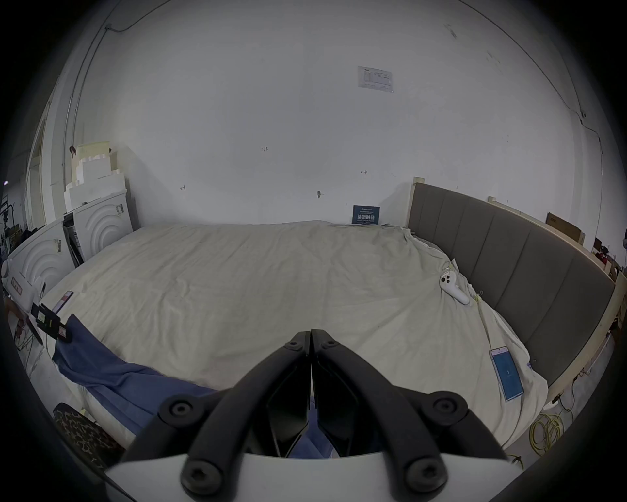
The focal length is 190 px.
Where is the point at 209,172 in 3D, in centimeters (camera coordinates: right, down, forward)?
(-68.8, -52.1, 102.2)

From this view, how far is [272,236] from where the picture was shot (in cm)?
90.6

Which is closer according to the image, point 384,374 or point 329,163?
point 384,374

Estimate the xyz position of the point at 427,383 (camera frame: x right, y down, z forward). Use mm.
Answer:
(222, 257, 258)

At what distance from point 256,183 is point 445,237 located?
1.065 metres

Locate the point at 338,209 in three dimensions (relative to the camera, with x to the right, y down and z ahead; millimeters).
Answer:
(156, -261, 1142)

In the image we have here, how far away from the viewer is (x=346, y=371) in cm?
6.4

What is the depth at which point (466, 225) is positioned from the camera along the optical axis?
21.24 inches

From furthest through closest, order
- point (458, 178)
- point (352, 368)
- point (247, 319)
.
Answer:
point (458, 178), point (247, 319), point (352, 368)

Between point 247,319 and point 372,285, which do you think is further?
point 372,285

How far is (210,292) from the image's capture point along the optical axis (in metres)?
0.488

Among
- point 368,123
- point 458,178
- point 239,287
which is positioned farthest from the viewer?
point 458,178

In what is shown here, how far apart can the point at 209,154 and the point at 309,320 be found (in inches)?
45.93

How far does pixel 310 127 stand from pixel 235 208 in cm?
68.9

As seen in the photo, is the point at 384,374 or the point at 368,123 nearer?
the point at 384,374

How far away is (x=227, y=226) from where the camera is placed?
104.7 centimetres

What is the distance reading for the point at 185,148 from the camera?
3.070 feet

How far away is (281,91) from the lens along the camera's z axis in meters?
0.815

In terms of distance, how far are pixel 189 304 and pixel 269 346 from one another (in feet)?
0.896

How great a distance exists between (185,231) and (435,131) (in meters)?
1.721

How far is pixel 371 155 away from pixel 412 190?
0.331 metres

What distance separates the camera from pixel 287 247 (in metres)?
0.780

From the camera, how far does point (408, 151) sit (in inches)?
38.02
